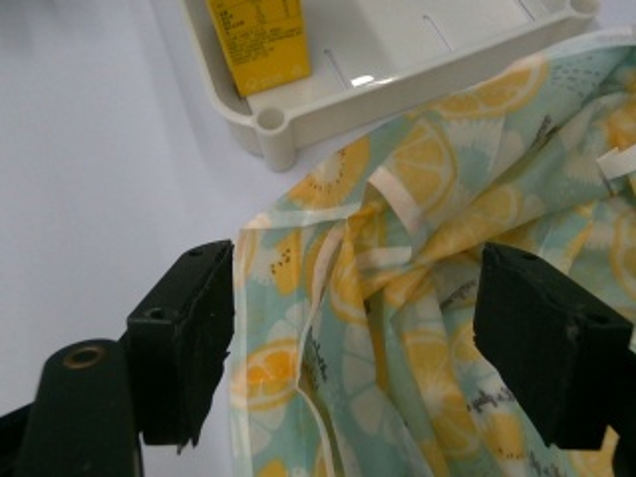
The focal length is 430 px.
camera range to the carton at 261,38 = 208 millimeters
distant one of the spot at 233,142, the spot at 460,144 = the spot at 233,142
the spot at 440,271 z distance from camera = 191 millimeters
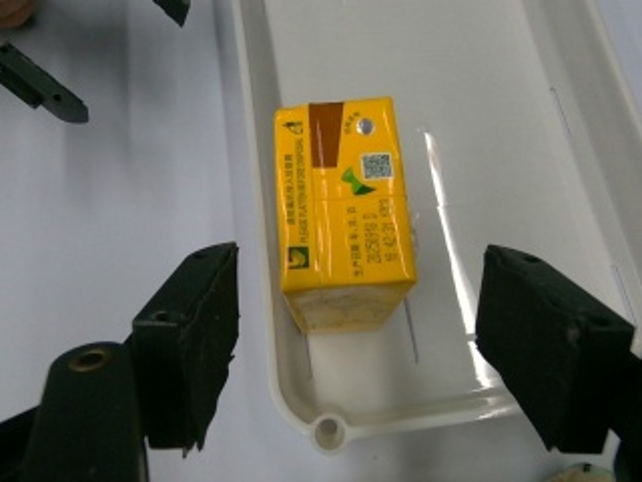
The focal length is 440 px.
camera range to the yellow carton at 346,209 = 135 millimeters
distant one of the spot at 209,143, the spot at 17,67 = the spot at 209,143
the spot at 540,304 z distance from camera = 77 millimeters
